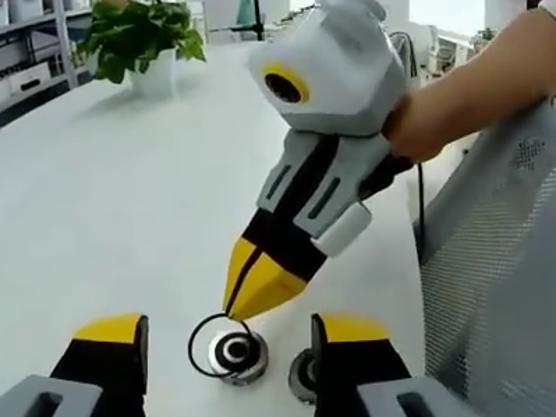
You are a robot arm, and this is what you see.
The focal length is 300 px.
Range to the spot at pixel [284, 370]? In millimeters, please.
193

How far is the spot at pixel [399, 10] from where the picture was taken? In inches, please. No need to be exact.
168

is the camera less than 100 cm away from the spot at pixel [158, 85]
yes

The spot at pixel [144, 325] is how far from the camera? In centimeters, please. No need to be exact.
9

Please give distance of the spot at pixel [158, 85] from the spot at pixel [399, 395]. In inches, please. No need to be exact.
33

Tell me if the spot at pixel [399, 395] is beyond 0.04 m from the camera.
yes

